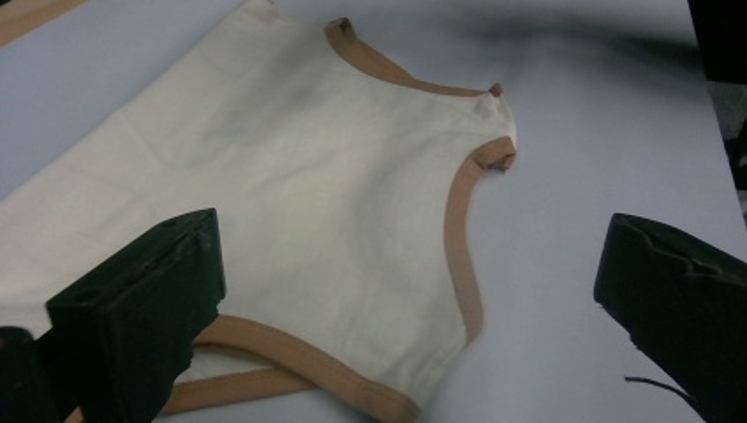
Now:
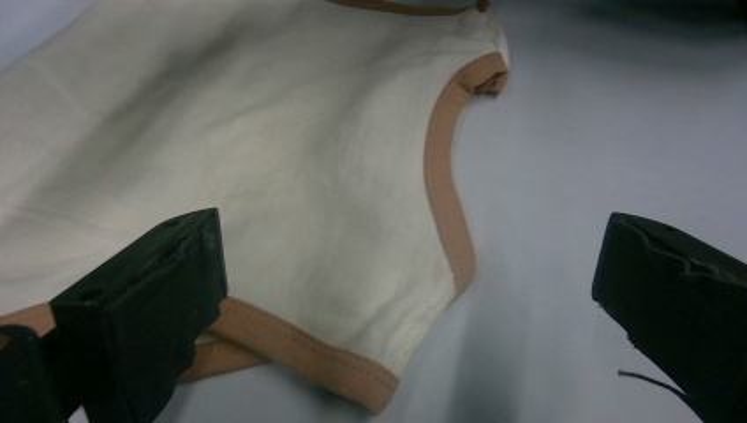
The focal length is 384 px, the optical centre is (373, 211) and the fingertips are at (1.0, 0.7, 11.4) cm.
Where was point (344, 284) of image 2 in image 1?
[379, 330]
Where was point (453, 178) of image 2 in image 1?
[468, 244]
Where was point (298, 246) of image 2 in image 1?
[341, 295]
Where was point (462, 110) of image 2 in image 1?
[476, 183]
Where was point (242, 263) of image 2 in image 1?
[296, 306]
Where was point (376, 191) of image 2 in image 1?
[405, 252]
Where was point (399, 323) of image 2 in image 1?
[422, 365]
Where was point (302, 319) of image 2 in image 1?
[344, 356]
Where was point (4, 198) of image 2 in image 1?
[97, 234]
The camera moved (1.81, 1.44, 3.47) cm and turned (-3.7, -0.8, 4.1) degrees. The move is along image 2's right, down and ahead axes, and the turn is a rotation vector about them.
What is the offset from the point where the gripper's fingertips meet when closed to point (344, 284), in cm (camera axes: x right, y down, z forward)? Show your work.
In image 1: (379, 330)
Lens distortion: small
Without the rotation = (379, 330) rotated by (3.7, 0.8, -4.1) degrees = (392, 302)
Disparity in x = 392 - 344 = 48 px
Pixels from centre = 392 - 373 = 19 px
Depth = (focal length * move right - pixels from centre * move ahead) / disparity = (384 * 1.81 - 19 * 3.47) / 48 = (695.04 - 65.93) / 48 = 629.11 / 48 = 13.1 cm
Right of the camera = (x - centre x) * depth / focal length = (344 - 373) * 13.1 / 384 = -1.0 cm
Down from the camera = (y - centre y) * depth / focal length = (284 - 211) * 13.1 / 384 = 2.5 cm
From the fingertips = (right, down, depth) - fingertips = (-1.0, 2.5, 13.1) - (1.0, 0.7, 11.4) = (-2.0, 1.8, 1.7) cm
Between the fingers? no
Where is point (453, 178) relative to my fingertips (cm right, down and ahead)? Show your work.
In image 1: (468, 244)
Lens distortion: small
Without the rotation = (468, 244) rotated by (3.7, 0.8, -4.1) degrees = (475, 212)
Disparity in y = 212 - 178 = 34 px
Pixels from centre = 212 - 211 = 1 px
Depth = (focal length * move down - pixels from centre * move ahead) / disparity = (384 * 1.44 - 1 * 3.47) / 34 = (552.96 - 3.47) / 34 = 549.49 / 34 = 16.2 cm
Right of the camera = (x - centre x) * depth / focal length = (453 - 373) * 16.2 / 384 = 3.4 cm
Down from the camera = (y - centre y) * depth / focal length = (178 - 211) * 16.2 / 384 = -1.4 cm
From the fingertips = (right, down, depth) - fingertips = (3.4, -1.4, 16.2) - (1.0, 0.7, 11.4) = (2.4, -2.1, 4.8) cm
Between the fingers? no
